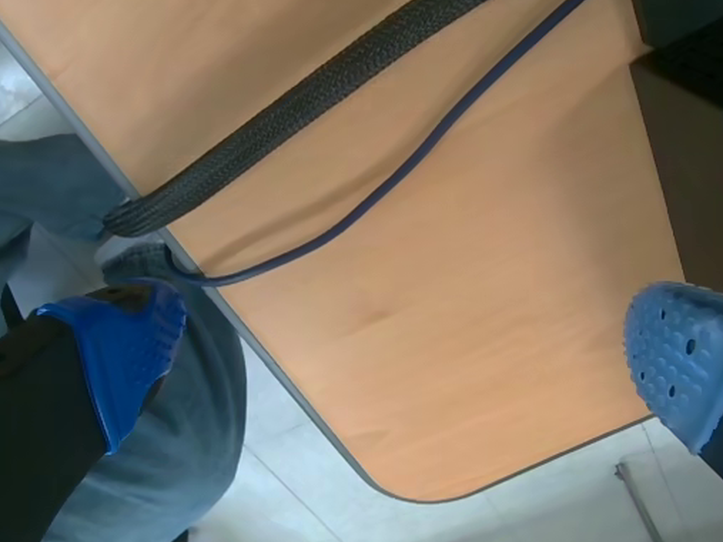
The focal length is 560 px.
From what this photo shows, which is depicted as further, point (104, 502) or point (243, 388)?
point (243, 388)

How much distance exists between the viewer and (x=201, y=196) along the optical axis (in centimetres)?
25.5

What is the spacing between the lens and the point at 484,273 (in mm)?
305

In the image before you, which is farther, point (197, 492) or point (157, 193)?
point (197, 492)

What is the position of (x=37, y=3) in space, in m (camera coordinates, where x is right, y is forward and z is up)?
(-0.136, 0.233, 0.113)

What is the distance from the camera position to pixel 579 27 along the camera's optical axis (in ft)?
0.799

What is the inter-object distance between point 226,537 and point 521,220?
4.936ft

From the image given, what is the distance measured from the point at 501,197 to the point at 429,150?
0.153ft

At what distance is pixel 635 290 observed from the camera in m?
0.313

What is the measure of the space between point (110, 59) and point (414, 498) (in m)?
0.338

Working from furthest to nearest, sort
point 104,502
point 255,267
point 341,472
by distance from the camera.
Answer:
point 341,472 > point 104,502 > point 255,267

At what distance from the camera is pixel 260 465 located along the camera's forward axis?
1360 millimetres

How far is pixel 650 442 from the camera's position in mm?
1382

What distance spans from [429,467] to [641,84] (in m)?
0.269

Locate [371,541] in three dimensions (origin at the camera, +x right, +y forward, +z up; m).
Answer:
(0.028, 1.545, -0.754)

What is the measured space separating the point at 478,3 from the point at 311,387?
9.00 inches

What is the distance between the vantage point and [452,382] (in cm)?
34.4

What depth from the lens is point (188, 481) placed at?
2.363 ft

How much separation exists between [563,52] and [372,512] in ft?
4.715

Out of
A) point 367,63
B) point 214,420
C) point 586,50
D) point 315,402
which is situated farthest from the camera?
point 214,420

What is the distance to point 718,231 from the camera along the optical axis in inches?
9.27

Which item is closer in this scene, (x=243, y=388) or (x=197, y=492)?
(x=197, y=492)

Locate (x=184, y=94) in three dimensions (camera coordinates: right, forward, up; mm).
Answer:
(-80, 253, 80)
